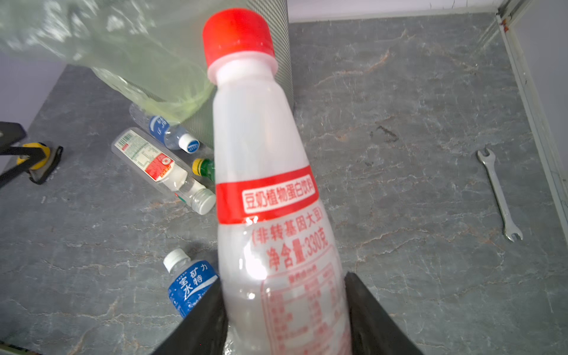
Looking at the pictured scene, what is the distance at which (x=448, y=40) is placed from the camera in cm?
42.5

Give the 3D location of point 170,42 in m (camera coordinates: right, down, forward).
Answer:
(-0.084, -0.088, 0.145)

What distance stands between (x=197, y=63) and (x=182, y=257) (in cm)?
27.0

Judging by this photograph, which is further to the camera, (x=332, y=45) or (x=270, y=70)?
(x=332, y=45)

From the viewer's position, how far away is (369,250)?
1.020 feet

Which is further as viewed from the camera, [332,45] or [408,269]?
[332,45]

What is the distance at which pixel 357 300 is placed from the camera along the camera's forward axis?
0.08 meters

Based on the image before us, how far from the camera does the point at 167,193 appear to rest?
1.304 ft

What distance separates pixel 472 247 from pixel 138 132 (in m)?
0.58

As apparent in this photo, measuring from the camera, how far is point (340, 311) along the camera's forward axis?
73 millimetres

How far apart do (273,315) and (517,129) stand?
0.50 meters

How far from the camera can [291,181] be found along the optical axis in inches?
2.78

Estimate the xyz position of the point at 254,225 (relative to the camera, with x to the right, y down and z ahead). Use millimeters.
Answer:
(-10, 17, 66)

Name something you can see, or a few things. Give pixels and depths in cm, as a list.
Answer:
- red-capped bottle (270, 153): 7.1 cm
- wrench (497, 190): 31.3 cm

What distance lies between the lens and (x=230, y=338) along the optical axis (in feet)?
0.24

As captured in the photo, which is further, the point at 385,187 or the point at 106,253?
the point at 106,253

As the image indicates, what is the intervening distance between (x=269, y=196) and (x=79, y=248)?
20.55 inches

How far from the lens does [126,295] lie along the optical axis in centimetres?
34.2
